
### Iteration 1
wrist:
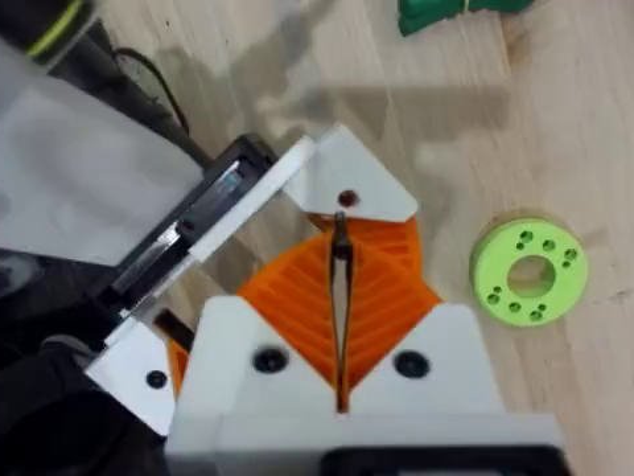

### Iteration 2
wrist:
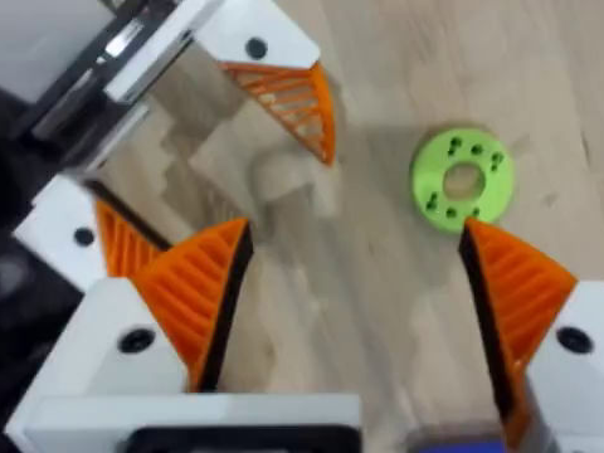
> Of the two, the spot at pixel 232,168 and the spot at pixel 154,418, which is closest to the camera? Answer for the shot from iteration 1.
Going with the spot at pixel 232,168.
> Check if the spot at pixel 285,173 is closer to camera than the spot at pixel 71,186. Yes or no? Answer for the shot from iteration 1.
no
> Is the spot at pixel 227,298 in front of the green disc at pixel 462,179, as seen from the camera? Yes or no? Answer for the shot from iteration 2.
yes
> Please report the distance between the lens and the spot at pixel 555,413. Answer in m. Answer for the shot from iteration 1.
I'd say 0.420 meters.
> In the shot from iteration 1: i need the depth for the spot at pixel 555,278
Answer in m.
Depth: 0.367 meters.
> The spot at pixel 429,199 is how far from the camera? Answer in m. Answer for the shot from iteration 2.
Looks like 0.380 meters.
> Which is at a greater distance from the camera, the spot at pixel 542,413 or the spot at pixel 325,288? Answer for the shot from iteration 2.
Looks like the spot at pixel 325,288.
